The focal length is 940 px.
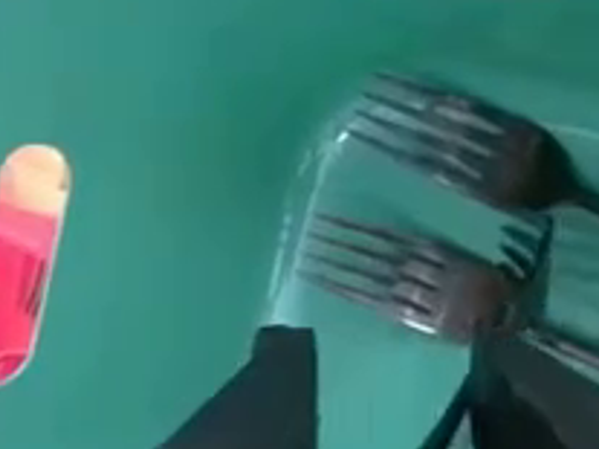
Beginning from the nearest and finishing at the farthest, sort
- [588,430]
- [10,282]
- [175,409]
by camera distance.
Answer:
[588,430]
[175,409]
[10,282]

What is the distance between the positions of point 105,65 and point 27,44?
0.064 ft

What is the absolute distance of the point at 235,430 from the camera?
0.08 metres

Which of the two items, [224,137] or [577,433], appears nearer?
[577,433]

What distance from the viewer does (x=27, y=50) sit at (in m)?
0.21

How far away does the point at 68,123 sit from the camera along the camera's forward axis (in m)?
0.23

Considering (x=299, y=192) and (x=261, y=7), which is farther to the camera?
(x=299, y=192)

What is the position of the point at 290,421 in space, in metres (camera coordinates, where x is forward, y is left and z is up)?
(0.080, 0.001, -0.017)

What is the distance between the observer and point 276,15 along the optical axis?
232 mm

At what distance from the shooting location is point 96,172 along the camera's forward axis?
238mm

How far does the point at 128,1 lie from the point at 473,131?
3.72 inches

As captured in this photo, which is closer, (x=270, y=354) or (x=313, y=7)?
(x=270, y=354)

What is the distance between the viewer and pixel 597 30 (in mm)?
182

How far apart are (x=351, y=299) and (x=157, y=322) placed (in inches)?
2.18

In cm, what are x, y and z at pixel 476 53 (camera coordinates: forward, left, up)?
(23.1, -4.4, 4.2)

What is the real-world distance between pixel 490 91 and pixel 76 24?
0.347ft

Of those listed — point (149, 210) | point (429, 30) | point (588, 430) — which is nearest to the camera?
point (588, 430)

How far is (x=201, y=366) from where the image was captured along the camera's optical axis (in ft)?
0.91

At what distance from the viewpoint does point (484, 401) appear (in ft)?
0.34

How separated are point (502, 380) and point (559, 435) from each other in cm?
1.5

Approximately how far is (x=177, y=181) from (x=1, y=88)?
5.6 centimetres

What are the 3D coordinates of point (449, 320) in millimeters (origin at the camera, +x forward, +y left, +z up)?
(250, -40, -25)

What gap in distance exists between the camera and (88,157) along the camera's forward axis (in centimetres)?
23.5
